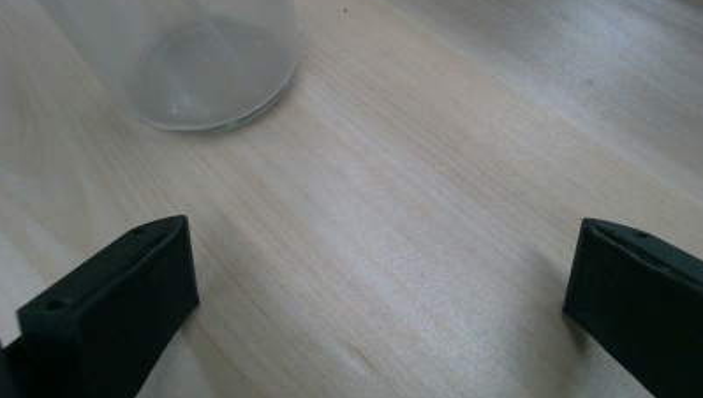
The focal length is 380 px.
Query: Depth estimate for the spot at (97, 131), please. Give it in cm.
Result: Approximately 12.4 cm.
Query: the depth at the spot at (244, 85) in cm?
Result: Approximately 12.7 cm.
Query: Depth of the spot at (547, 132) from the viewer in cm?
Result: Approximately 12.6 cm.
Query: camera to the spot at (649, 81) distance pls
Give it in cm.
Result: Approximately 13.6 cm.
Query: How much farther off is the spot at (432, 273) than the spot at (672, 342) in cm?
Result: Approximately 4.4 cm.
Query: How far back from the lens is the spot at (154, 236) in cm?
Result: Approximately 7.2 cm.
